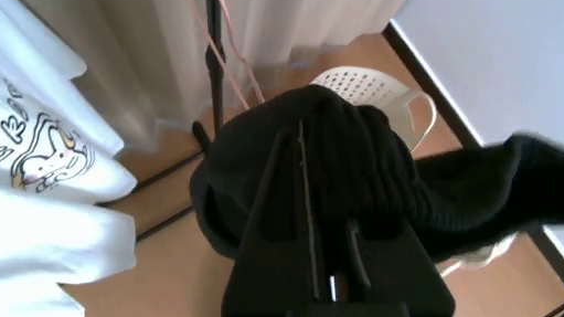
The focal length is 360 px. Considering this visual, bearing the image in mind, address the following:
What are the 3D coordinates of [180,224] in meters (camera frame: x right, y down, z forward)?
(-0.358, 0.233, 1.293)

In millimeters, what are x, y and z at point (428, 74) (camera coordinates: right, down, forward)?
(630, -361, 1524)

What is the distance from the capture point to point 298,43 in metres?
1.314

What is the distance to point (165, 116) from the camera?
1289mm

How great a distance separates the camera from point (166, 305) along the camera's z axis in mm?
1219

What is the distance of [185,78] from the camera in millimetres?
1057

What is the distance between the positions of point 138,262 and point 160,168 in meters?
0.332

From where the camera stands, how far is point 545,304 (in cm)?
139.7

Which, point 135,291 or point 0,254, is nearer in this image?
point 0,254

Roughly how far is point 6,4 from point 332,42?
1.198 metres

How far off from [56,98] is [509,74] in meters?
1.324

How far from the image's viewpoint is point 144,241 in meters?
1.261

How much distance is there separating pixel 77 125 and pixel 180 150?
60.9cm

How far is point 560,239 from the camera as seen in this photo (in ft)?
4.538

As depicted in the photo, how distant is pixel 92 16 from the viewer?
26.98 inches

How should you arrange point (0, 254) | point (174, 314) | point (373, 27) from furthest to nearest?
1. point (373, 27)
2. point (174, 314)
3. point (0, 254)

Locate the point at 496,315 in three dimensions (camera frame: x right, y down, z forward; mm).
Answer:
(808, 592, 1356)

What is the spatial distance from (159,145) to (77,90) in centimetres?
59.6

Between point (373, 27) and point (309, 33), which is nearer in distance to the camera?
point (309, 33)

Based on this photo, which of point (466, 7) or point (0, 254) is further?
point (466, 7)

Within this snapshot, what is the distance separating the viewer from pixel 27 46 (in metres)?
0.557

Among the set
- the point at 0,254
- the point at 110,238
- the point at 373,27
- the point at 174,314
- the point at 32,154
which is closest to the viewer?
the point at 0,254

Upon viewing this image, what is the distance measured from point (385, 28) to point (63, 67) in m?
1.356
